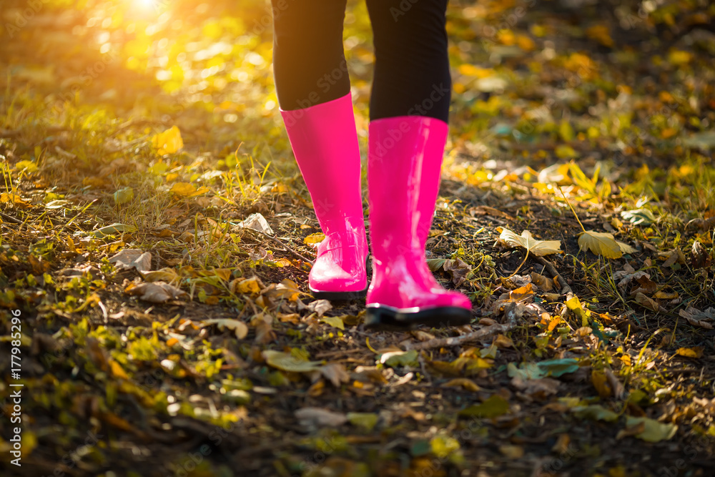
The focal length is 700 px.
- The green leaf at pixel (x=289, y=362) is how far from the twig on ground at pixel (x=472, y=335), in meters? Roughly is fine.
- approximately 0.3m
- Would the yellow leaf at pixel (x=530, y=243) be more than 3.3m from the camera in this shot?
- no
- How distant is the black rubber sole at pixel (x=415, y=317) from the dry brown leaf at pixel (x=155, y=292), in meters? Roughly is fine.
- approximately 0.5m
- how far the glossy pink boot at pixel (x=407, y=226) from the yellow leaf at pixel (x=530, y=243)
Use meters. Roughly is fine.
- approximately 0.4m
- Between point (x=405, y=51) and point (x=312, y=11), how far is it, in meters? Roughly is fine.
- approximately 0.2m
